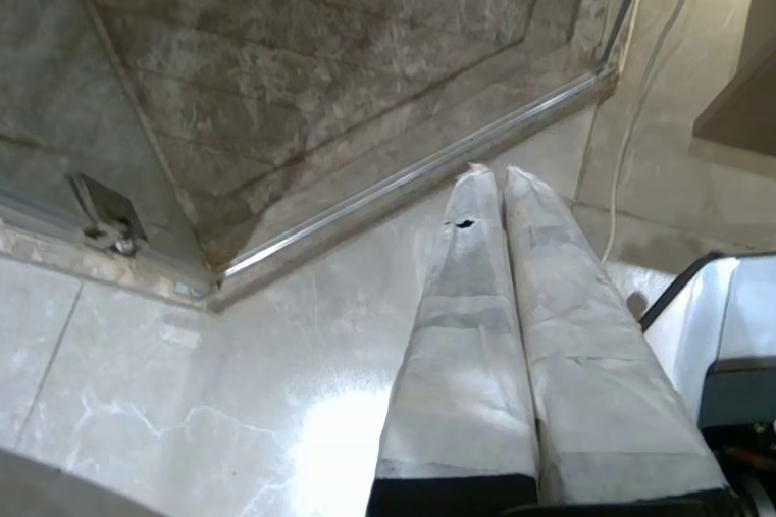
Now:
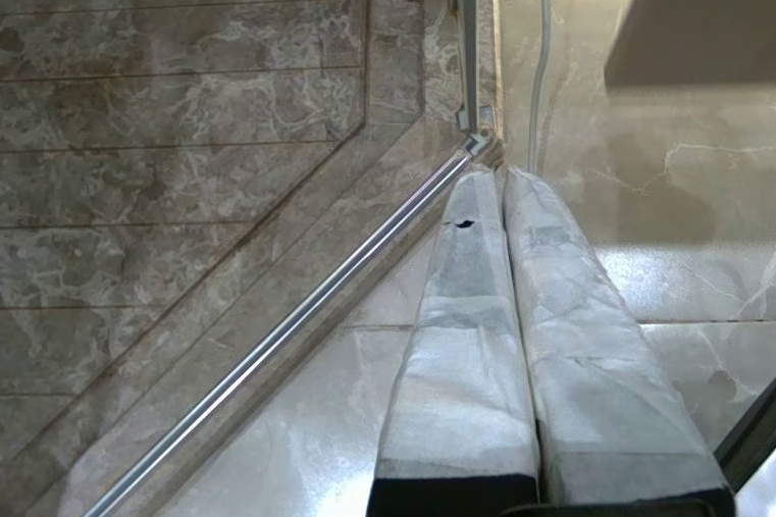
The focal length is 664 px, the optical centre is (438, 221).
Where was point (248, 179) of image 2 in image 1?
[431, 54]
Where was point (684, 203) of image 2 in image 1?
[739, 159]
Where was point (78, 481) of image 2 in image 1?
[269, 219]
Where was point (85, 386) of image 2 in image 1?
[283, 162]
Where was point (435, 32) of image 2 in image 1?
out of view
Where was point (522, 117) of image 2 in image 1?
[639, 67]
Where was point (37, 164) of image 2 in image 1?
[283, 3]
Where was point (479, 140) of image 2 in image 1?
[606, 69]
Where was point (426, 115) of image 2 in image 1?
[571, 43]
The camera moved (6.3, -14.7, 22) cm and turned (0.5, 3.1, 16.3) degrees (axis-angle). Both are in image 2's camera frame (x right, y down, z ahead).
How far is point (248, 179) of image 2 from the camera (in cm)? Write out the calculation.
Match in image 1: (431, 54)
Lens distortion: small
With the camera's turn undone = (431, 54) rotated by (-0.5, -3.1, -16.3) degrees = (350, 73)
Shift in y = 73 - 179 = -106 px
Pixels from centre = 73 - 221 = -148 px
Depth = (focal length × move down - pixels from centre × move ahead) / shift = (664 × (-14.7) - (-148) × 22) / (-106) = (-9760.8 - (-3256)) / (-106) = -6504.8 / (-106) = 61.4 cm
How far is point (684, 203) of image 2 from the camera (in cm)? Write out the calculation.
Match in image 1: (739, 159)
Lens distortion: small
With the camera's turn undone = (739, 159) rotated by (-0.5, -3.1, -16.3) degrees = (669, 91)
Shift in y = 91 - 203 = -112 px
Pixels from centre = 91 - 221 = -130 px
Depth = (focal length × move down - pixels from centre × move ahead) / shift = (664 × (-14.7) - (-130) × 22) / (-112) = (-9760.8 - (-2860)) / (-112) = -6900.8 / (-112) = 61.6 cm
